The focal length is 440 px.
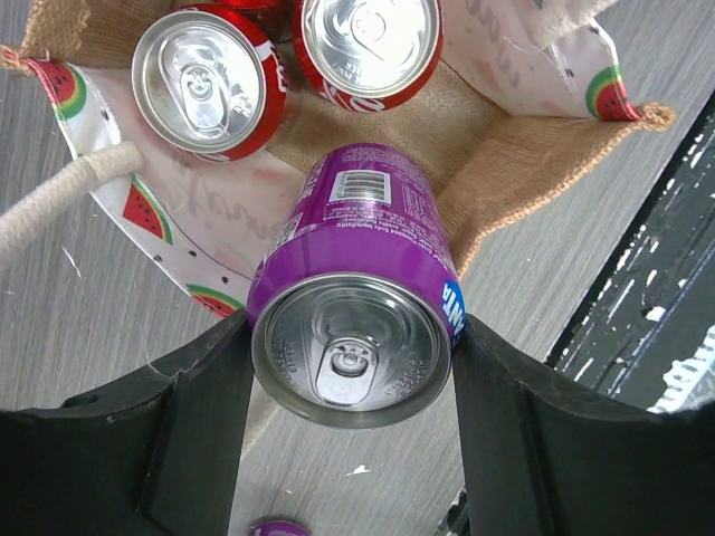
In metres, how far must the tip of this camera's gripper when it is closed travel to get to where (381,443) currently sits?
0.27

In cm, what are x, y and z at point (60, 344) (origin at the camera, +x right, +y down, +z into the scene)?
(-23.3, 5.8, 34.0)

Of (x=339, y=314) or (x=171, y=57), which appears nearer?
(x=339, y=314)

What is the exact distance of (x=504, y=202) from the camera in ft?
0.56

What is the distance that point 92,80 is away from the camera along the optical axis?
0.17m

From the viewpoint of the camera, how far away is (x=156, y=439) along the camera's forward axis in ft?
0.24

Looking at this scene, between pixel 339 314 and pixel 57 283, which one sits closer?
pixel 339 314

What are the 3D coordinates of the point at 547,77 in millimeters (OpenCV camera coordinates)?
(80, -81, 182)

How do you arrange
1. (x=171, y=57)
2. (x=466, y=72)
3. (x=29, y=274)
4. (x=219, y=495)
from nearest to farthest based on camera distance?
(x=219, y=495) → (x=171, y=57) → (x=466, y=72) → (x=29, y=274)

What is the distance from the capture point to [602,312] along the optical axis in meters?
0.35

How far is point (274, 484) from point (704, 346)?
1.283ft

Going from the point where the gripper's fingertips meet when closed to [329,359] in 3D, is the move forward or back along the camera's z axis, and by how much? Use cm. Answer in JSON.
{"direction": "back", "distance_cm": 2.7}

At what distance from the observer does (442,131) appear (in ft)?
0.97

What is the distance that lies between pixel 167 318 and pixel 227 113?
20.8 centimetres

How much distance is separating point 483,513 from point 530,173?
0.13 metres

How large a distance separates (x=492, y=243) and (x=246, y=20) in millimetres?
225

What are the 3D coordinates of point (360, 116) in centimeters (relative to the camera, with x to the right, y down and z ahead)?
(0.2, -10.2, 29.1)

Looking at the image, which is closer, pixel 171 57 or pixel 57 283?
pixel 171 57

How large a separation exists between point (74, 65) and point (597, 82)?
195 mm

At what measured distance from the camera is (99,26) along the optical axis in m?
0.17

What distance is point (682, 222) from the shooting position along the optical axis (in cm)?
32.6

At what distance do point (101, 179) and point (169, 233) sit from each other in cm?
3.7

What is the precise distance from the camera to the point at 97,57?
0.582 ft

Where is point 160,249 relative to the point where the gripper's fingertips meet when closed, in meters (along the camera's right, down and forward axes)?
(-0.082, -0.026, 0.037)

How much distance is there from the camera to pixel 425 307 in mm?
113

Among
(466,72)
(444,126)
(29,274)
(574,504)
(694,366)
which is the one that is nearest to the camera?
(574,504)

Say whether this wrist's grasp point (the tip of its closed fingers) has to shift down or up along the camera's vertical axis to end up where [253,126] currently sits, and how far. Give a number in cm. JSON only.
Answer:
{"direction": "up", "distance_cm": 7.7}
